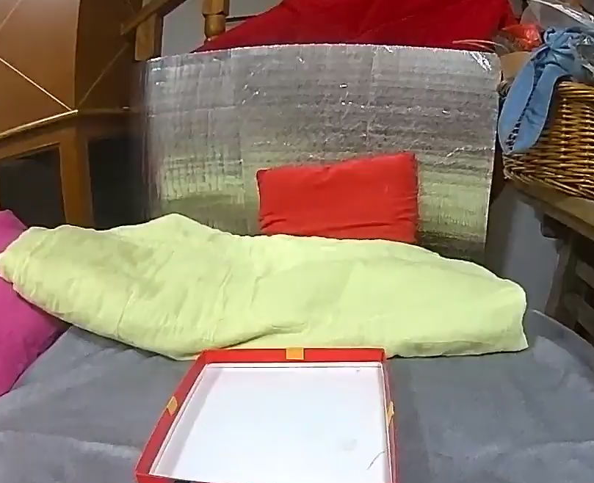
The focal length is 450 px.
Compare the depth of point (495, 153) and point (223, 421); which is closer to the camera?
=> point (223, 421)
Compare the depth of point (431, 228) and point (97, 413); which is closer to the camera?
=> point (97, 413)
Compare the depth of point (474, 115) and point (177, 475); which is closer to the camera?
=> point (177, 475)
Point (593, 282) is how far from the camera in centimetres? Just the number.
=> 99.8
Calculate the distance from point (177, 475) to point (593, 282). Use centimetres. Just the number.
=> 108.6
